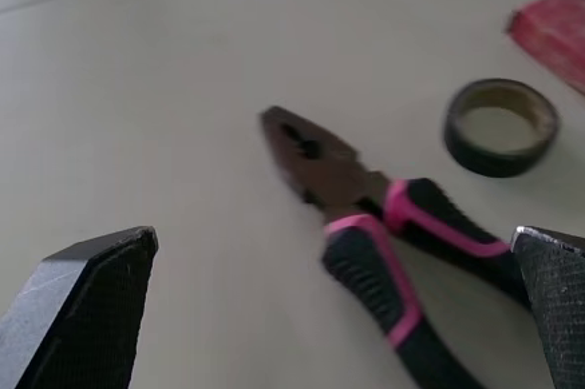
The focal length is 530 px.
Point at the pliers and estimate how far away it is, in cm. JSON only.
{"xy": [362, 203], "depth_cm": 17.9}
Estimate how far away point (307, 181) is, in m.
0.183
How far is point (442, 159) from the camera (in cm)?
19.5
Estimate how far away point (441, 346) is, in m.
0.146
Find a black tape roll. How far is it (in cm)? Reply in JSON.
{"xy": [498, 94], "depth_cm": 20.9}
